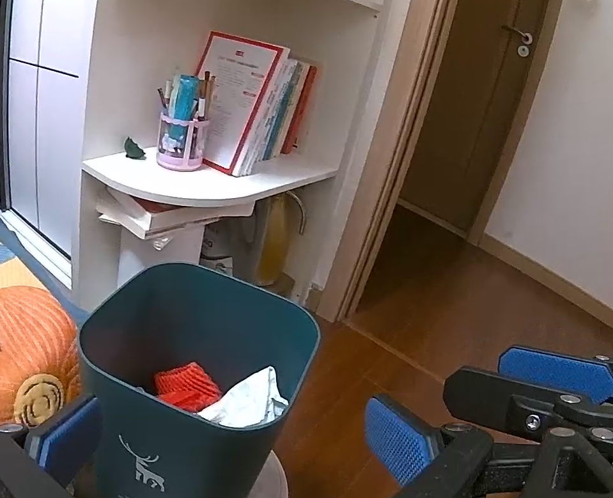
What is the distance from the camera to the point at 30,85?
0.96 m

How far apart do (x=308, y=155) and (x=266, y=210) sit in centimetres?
19.9

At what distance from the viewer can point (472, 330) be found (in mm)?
1484

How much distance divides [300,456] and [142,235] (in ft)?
1.74

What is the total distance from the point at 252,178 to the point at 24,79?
0.62m

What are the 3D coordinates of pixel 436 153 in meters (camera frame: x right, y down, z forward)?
(0.581, -0.423, 2.056)

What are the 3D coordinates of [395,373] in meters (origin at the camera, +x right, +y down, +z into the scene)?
(0.236, 0.314, 1.198)

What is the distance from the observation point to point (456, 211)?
6.888 feet

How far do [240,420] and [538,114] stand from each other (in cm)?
179.9

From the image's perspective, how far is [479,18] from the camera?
1.78 metres

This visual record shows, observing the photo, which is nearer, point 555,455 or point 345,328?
point 555,455

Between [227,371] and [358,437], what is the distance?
1.590ft

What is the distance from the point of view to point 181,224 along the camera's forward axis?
887mm

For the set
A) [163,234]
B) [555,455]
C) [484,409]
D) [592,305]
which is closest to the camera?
[555,455]

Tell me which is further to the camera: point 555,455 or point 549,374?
point 549,374

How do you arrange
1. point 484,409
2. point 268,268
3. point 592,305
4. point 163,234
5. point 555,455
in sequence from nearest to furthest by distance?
point 555,455 < point 484,409 < point 163,234 < point 268,268 < point 592,305

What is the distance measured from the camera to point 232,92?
929 mm

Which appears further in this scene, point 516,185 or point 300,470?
point 516,185

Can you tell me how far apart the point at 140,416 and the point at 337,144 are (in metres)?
0.85

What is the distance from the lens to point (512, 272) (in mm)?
1968

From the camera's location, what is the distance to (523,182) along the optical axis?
6.227 ft

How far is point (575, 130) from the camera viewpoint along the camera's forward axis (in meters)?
1.71

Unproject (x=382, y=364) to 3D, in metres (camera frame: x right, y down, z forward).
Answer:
(0.202, 0.294, 1.213)
